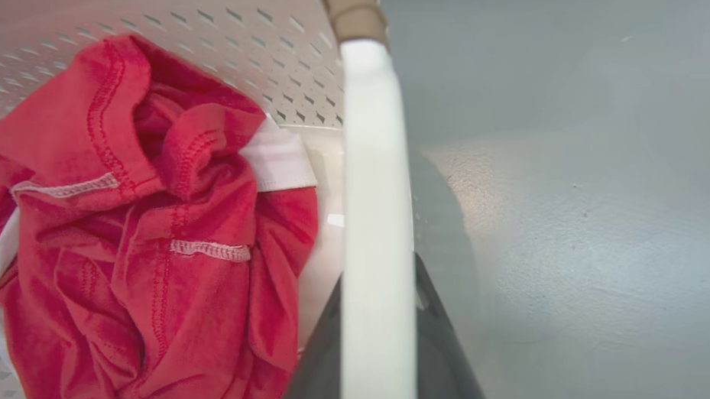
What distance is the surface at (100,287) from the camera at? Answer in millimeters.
I'd estimate 183 mm.
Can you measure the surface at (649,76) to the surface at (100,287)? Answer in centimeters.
Around 28.5 cm, point to point.
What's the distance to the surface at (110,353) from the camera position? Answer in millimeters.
Looks like 174 mm.
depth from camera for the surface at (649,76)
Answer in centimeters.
17.8 cm.
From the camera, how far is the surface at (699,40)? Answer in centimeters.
About 17.3 cm from the camera.
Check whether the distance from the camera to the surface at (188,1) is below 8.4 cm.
no
